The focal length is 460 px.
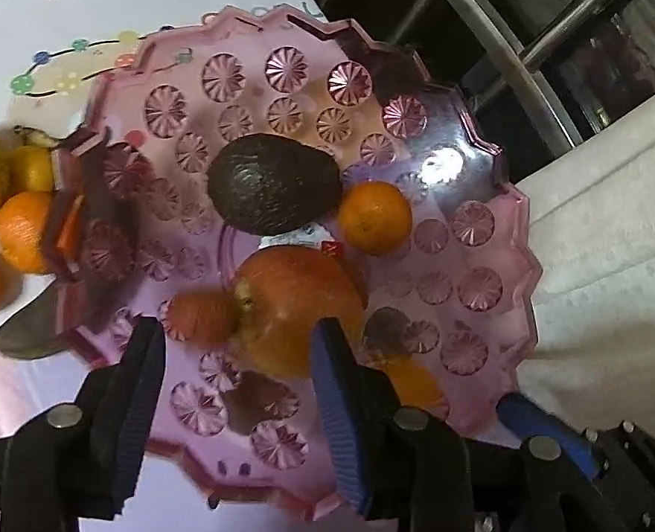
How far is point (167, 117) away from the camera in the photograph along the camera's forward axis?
0.752ft

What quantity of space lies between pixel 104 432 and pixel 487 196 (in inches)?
10.87

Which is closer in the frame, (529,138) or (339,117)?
(339,117)

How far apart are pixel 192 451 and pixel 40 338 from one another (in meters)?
0.100

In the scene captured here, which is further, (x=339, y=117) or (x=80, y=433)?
(x=339, y=117)

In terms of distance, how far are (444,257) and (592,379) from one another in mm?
143

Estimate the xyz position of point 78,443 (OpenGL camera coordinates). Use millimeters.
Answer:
(-42, -33, -69)

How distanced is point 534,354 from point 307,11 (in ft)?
1.108

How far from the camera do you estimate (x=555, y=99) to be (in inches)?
14.04

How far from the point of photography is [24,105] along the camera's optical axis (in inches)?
9.26

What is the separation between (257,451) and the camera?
0.194 meters

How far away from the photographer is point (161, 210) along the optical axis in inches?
9.27

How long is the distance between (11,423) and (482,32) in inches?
18.37

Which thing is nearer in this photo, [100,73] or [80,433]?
[80,433]

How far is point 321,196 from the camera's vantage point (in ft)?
0.840

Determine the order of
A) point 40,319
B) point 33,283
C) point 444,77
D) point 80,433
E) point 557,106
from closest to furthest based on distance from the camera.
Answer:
point 80,433 → point 40,319 → point 33,283 → point 557,106 → point 444,77

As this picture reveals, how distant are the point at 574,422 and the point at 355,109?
0.905 ft

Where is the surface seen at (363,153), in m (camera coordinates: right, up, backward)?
(0.026, 0.075, -0.305)

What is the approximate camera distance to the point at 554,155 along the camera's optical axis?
0.360 metres

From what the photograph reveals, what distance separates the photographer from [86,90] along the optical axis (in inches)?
10.07

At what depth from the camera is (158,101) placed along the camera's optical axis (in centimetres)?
22.1

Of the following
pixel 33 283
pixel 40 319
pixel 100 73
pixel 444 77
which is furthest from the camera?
pixel 444 77

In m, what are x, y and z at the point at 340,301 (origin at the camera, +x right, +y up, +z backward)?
(0.006, -0.017, -0.217)
